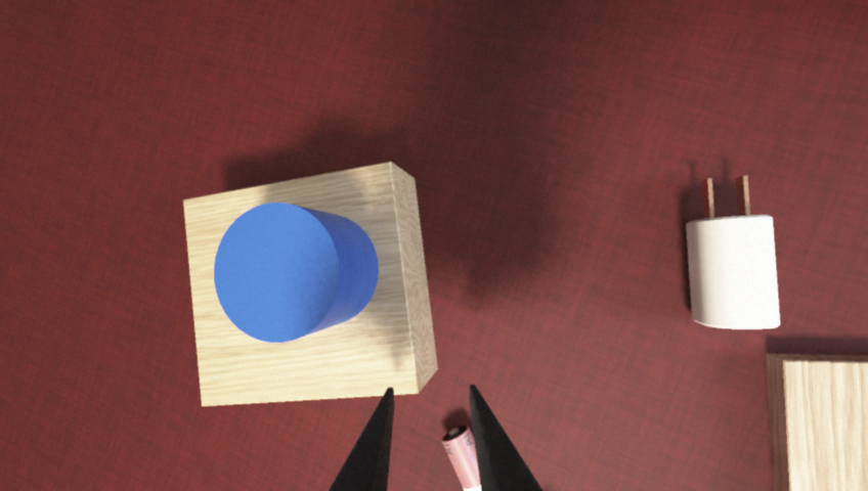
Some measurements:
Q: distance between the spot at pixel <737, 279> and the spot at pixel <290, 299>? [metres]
0.163
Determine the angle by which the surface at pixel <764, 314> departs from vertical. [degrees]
84
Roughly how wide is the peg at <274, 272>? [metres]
0.048
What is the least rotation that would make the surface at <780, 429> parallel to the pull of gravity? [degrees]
0
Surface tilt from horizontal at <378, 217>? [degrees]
0
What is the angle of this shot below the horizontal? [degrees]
77
